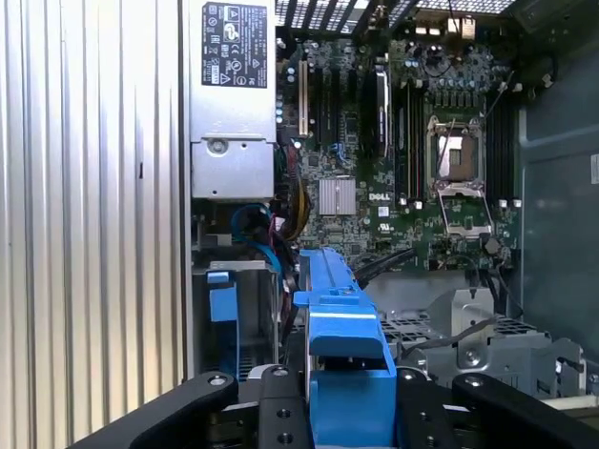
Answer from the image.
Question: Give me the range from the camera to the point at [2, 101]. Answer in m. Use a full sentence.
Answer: The distance from the camera to the point at [2, 101] comes out to 0.42 m.

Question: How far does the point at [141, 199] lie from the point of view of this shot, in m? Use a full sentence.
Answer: The camera is separated from the point at [141, 199] by 0.44 m.

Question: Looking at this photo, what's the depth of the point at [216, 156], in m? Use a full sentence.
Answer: The camera sees the point at [216, 156] at a depth of 0.29 m.

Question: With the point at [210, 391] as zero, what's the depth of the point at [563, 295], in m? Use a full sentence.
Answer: The point at [563, 295] is farther from the camera than the point at [210, 391] by 0.33 m.

